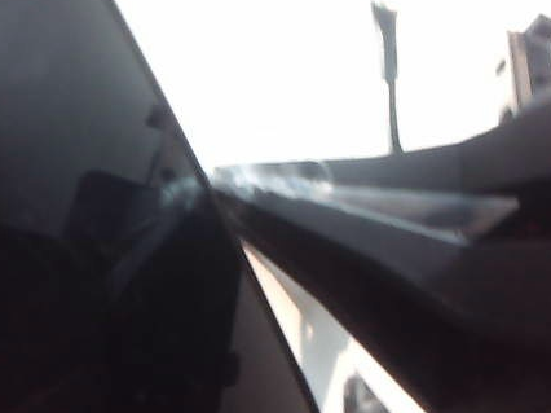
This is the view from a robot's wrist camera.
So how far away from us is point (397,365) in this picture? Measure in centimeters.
13.9 centimetres
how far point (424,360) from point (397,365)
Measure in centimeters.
0.6 centimetres
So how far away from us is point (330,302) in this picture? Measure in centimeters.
13.6 centimetres
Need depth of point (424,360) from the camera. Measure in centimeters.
13.7 centimetres
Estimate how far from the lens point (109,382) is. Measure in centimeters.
11.8 centimetres
